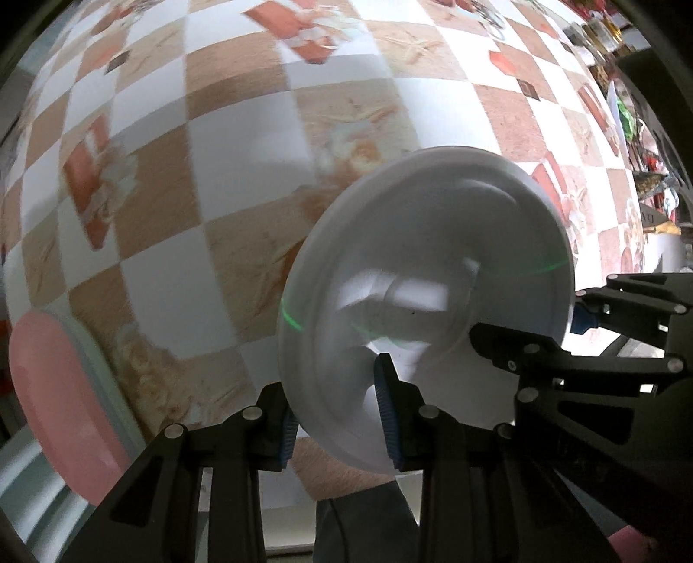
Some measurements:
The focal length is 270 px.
Is point 333,446 set back farther from the camera than point 454,306? True or false? Answer: false
what is distance of point 292,89 to the camera
Report lengths in cm. Answer: 12.7 centimetres
Depth estimate for point 503,310, please. Report lengths in cm. Answer: 12.3 centimetres
Give me the range from the camera to point 403,247. Report lengths in cm. Answer: 11.4 centimetres
Please report the distance between the lens and point 282,214. Report lengths in cm. Answer: 13.7 centimetres
I'm wondering how far point 503,310 is from point 333,446. Report lengths in cm. Answer: 10.7 centimetres
